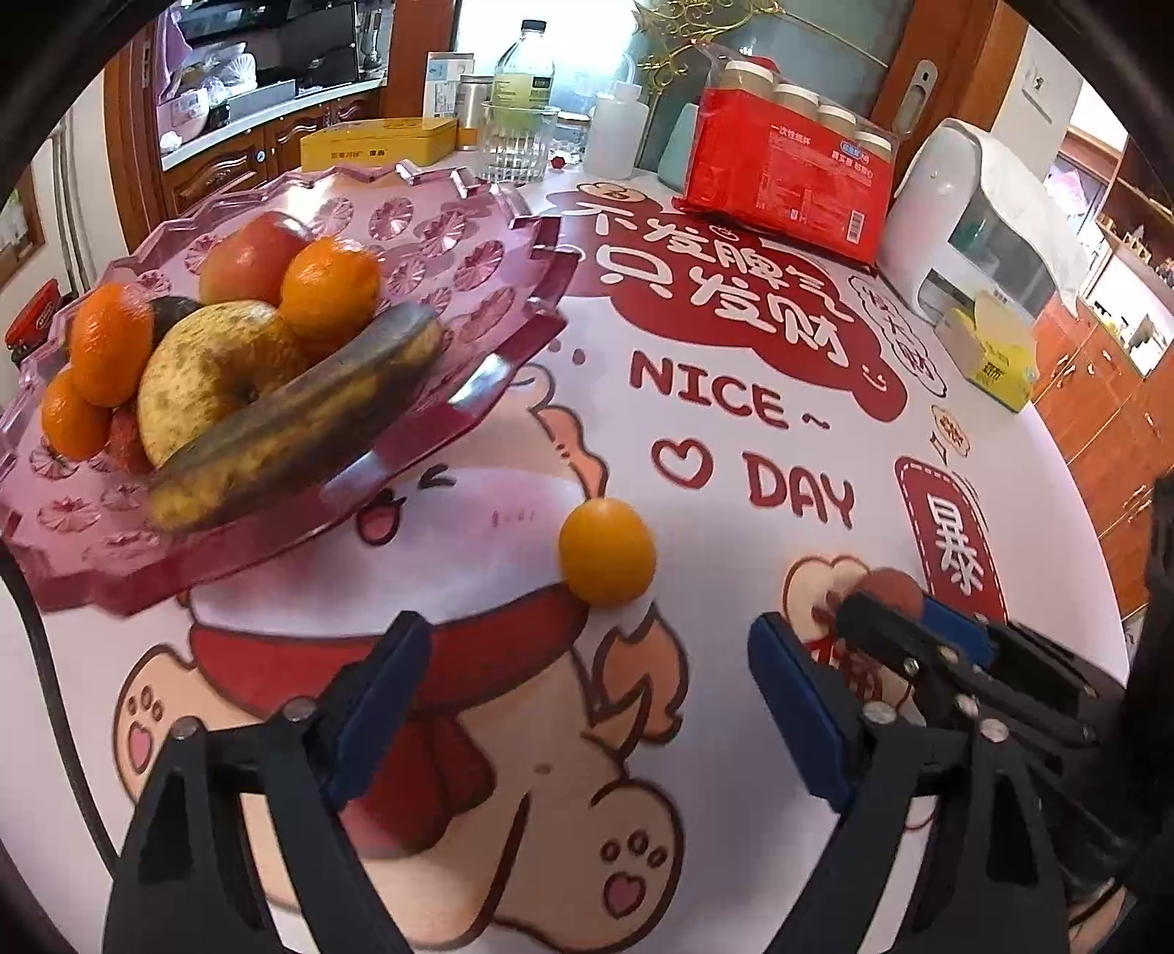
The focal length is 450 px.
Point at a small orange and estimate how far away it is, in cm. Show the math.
Location: (606, 551)
Endpoints: (597, 498), (616, 606)
Apparent span = sqrt((616 - 597)^2 + (606 - 498)^2) = 110 px
True span ≈ 3.4 cm
Depth = focal length * true span / apparent span = 450 * 3.4 / 110 = 13.9 cm
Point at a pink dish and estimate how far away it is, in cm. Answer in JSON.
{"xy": [456, 243], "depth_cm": 19.3}
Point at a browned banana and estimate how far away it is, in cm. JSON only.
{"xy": [309, 419], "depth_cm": 10.1}
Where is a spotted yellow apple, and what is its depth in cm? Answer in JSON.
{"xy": [213, 375], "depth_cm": 10.1}
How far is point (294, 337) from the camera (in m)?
0.130
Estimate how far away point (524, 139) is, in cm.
34.2
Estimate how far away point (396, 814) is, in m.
0.101
